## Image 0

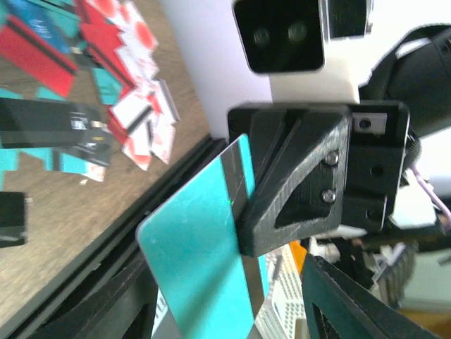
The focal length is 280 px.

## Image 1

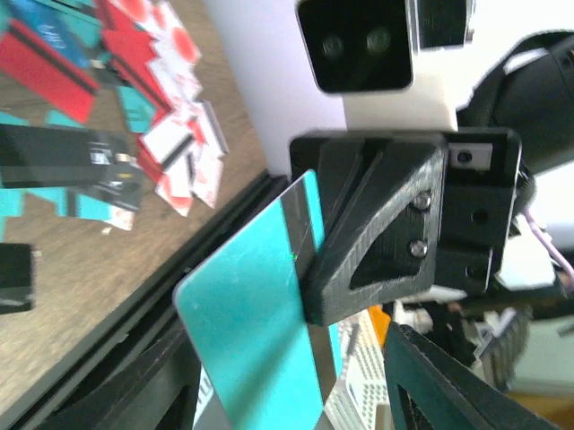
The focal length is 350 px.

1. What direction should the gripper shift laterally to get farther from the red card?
right
